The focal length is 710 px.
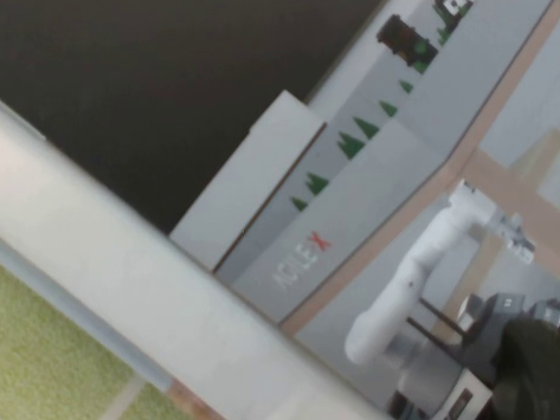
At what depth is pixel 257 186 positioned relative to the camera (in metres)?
0.143

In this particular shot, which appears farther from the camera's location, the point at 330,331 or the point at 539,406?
the point at 330,331

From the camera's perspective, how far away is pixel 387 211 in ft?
0.472

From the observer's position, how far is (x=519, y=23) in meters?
0.152

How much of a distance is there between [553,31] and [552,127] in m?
0.021

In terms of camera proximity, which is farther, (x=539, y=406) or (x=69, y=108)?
(x=69, y=108)

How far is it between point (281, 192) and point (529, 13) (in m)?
0.066

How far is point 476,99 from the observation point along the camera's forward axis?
0.149m

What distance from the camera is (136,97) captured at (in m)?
0.145

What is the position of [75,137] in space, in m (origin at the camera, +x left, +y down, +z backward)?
(0.041, -0.015, -0.143)

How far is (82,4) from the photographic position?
0.148 meters

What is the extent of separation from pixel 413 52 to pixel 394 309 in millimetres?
54

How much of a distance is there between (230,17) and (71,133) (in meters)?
0.041

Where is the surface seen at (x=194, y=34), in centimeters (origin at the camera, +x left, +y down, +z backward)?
(1.8, -3.6, -14.8)

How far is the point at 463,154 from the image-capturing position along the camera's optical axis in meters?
0.147

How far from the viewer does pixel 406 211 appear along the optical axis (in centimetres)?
14.4

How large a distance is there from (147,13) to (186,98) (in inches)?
0.79

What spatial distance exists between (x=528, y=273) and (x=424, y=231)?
2.3cm

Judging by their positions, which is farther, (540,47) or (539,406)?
(540,47)

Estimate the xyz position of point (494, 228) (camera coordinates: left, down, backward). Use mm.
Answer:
(-43, 4, -144)

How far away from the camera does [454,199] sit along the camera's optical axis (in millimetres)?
144
